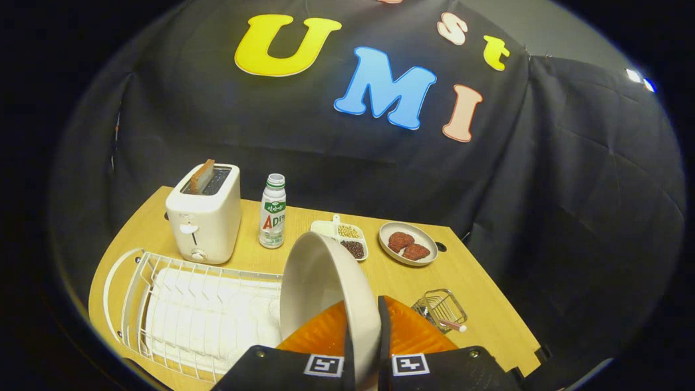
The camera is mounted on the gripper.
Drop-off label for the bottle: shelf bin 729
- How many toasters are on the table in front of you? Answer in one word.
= One
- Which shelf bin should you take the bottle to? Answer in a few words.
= Shelf bin 729
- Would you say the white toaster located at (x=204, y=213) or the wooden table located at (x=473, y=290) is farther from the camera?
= wooden table
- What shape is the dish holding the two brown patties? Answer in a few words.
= Round and shallow
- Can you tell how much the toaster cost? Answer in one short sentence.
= No, I can't tell its price from the photo.
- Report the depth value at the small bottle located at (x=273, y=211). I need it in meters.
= 0.423
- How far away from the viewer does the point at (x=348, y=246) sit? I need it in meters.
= 0.539
